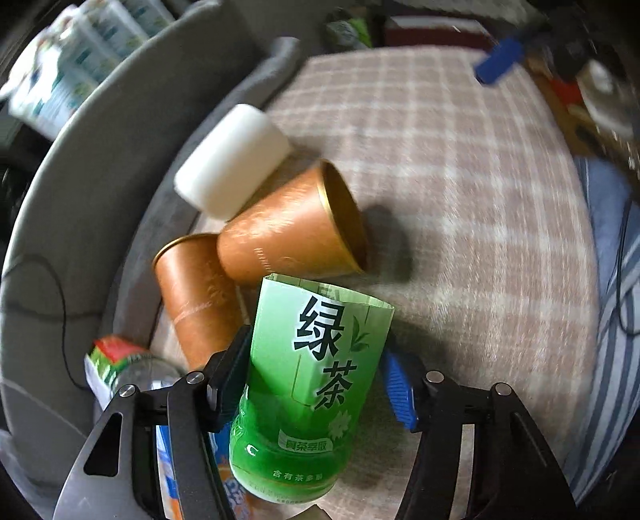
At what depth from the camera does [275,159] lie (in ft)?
0.643

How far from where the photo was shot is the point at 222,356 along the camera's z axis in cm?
8.4

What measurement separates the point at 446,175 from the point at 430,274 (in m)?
0.080

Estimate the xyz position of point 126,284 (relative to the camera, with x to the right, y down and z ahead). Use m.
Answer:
(-0.193, 0.019, 0.196)

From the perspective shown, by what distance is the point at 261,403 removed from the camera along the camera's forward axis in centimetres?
8.0

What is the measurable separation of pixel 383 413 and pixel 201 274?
0.444 feet

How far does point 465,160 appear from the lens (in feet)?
0.511

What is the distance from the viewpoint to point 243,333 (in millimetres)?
95

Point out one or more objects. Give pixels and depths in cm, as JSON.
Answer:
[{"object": "green tea cup", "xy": [312, 376], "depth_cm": 7.3}, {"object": "white cup", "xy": [232, 160], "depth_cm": 17.2}]

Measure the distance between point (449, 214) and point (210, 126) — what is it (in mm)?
261

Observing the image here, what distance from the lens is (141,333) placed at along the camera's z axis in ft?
0.678

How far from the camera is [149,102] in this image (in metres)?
0.190

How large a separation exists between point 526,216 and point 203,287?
0.718 ft

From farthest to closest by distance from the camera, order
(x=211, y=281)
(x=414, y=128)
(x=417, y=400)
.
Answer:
(x=414, y=128) > (x=211, y=281) > (x=417, y=400)

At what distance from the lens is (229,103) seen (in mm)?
240

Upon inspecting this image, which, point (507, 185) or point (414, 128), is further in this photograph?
point (414, 128)

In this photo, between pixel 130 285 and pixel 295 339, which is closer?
pixel 295 339

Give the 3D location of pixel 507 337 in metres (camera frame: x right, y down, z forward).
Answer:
(0.113, 0.042, 0.109)
